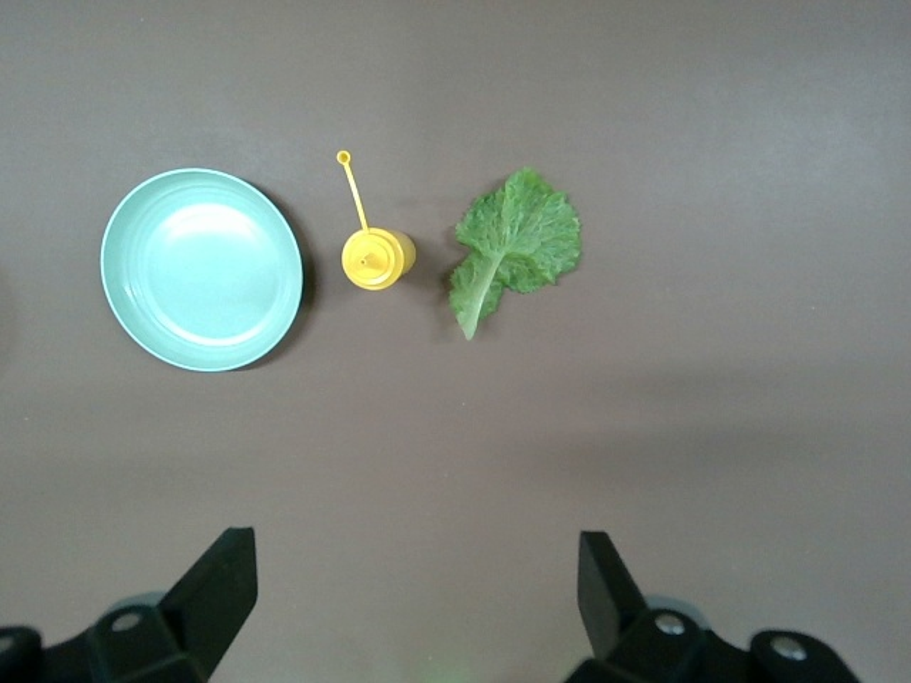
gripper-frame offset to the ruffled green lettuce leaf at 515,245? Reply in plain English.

The fingertips will meet the ruffled green lettuce leaf at 515,245 after a gripper-frame move of 2.7 in to the right, 4.4 in up and 15.3 in forward.

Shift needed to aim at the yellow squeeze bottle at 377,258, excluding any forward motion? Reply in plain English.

Shift it 1.9 in to the left and 3.7 in up.

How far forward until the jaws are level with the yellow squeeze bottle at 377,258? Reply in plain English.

10.3 in forward.

